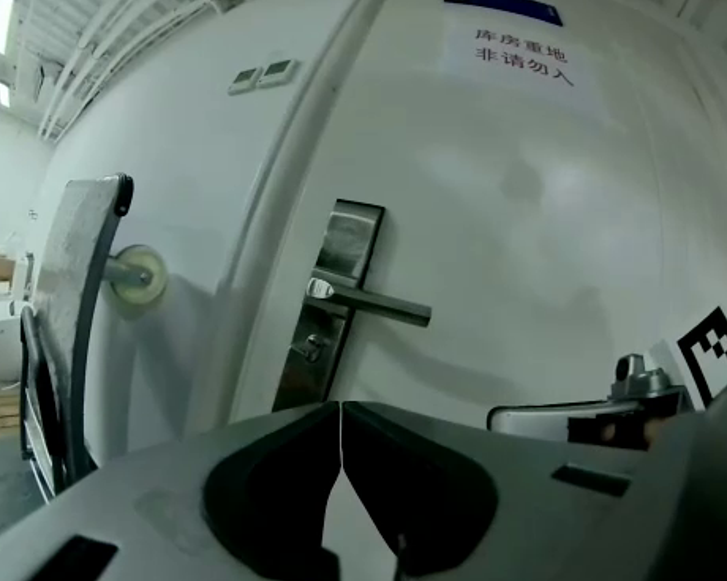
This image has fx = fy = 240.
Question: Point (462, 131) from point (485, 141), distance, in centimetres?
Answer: 3.6

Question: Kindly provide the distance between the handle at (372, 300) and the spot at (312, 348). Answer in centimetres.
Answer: 11.5

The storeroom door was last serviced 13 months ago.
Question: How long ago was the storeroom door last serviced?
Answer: 13 months ago

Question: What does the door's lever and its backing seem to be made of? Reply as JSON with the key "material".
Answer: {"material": "metal"}

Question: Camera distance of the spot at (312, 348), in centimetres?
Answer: 29.4

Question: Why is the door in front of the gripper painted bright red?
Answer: The door isn't red; it is white or pale grey.

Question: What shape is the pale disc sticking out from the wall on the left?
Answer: Round

